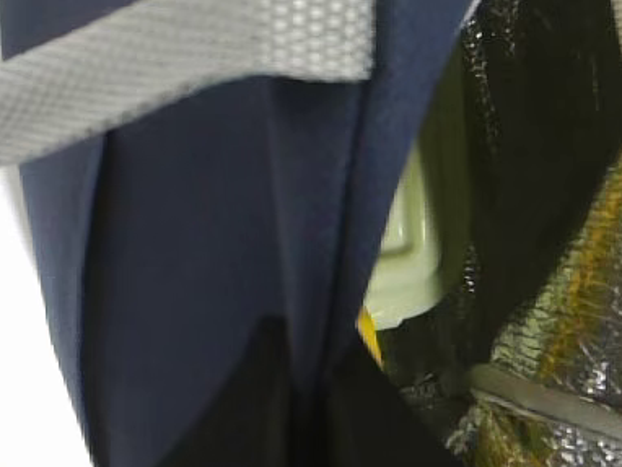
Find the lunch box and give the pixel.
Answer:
(412, 249)

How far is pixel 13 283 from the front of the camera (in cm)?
29.6

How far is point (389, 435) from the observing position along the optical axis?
86 millimetres

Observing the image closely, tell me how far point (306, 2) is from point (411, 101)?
0.018 metres

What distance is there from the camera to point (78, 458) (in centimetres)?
31.1

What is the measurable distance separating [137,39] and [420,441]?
0.063 m

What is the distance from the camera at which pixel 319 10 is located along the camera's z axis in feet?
0.323

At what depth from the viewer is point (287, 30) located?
99 mm

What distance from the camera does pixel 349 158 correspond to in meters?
0.103

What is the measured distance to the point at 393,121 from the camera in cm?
10.2

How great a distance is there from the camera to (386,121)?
0.101 metres

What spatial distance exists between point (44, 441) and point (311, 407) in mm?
234

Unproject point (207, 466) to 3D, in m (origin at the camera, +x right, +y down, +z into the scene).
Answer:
(-0.010, 0.022, 0.078)

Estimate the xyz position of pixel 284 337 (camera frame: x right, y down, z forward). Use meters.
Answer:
(-0.004, 0.014, 0.110)
